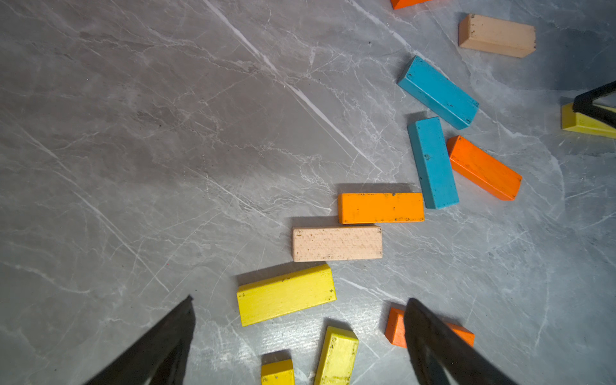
the yellow plank @ column 279, row 368 depth from viewpoint (millimeters) = 197
gripper advance to level with the orange block @ column 473, row 163 (millimeters) = 158
the yellow plank @ column 279, row 368 horizontal side vs hand = left
